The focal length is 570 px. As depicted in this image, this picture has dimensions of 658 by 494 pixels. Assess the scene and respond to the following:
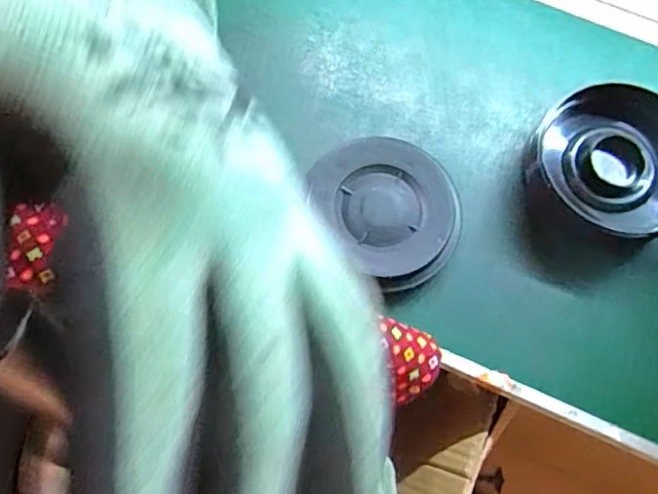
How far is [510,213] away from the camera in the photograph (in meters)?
0.47

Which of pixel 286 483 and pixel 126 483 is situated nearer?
pixel 126 483

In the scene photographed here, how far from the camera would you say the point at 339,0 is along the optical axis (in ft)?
1.70

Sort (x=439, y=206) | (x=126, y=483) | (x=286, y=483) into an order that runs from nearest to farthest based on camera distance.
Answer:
1. (x=126, y=483)
2. (x=286, y=483)
3. (x=439, y=206)

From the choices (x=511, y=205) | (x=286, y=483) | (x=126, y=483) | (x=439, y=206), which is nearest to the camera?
(x=126, y=483)

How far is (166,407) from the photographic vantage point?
9.4 cm

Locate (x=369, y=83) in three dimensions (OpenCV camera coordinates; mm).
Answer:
(34, -139, 496)

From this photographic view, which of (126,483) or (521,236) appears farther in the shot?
(521,236)

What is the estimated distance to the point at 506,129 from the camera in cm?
48.4

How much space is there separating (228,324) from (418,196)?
1.112 feet

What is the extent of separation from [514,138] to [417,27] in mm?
130

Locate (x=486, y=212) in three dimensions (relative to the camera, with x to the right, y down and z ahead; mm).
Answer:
(125, -28, 465)

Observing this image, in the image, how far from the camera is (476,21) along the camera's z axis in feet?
1.69

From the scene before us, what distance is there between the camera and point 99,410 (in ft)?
0.29

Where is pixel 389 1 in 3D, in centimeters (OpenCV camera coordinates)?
(5.3, -21.7, 51.9)

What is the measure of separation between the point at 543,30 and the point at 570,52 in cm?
3.1

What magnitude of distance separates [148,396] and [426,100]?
438 mm

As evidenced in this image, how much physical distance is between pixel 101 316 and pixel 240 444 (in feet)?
0.12

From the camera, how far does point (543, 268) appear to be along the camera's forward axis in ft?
1.50

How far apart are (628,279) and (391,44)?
0.894 ft

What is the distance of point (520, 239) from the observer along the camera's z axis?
1.521 feet

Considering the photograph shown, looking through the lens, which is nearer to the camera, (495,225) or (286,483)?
(286,483)

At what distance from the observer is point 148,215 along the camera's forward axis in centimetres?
9.7
